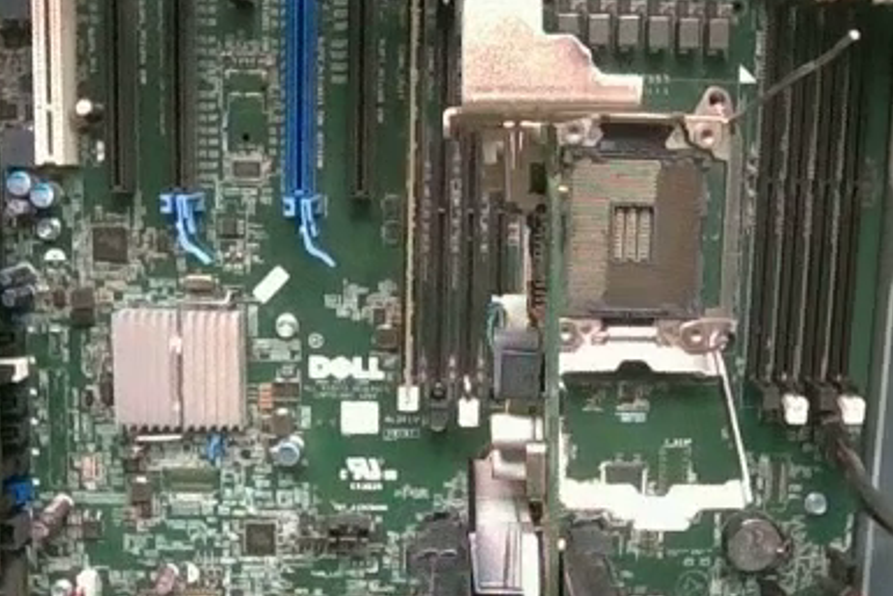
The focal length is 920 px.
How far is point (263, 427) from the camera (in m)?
0.33
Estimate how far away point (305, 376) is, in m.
0.33
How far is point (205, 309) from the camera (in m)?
0.32
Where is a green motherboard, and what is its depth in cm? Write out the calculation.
Pixel: (351, 295)
Edges: (9, 210), (879, 196)
Size in pixels = sqrt((879 - 9)^2 + (210 - 196)^2) = 870 px
Real size: about 30.1 cm
Distance = focal length * real size / size in pixels = 920 * 30.1 / 870 = 31.8 cm
